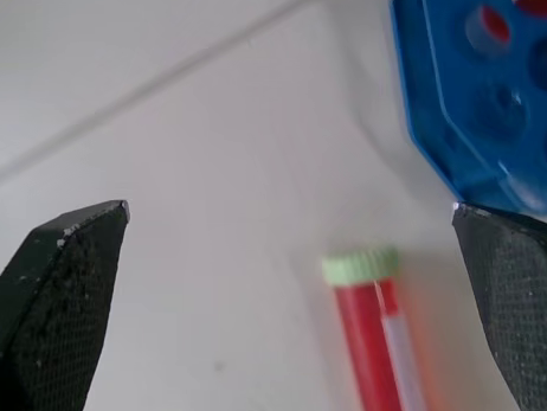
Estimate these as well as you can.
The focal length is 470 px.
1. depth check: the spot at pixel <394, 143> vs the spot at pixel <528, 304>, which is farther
the spot at pixel <394, 143>
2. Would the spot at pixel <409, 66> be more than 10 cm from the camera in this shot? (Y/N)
Y
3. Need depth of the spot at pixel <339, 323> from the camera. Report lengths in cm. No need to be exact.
23 cm
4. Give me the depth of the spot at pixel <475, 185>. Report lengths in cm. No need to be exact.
22 cm
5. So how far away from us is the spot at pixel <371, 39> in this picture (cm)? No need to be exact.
24 cm
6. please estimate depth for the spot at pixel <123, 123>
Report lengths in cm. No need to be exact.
23 cm
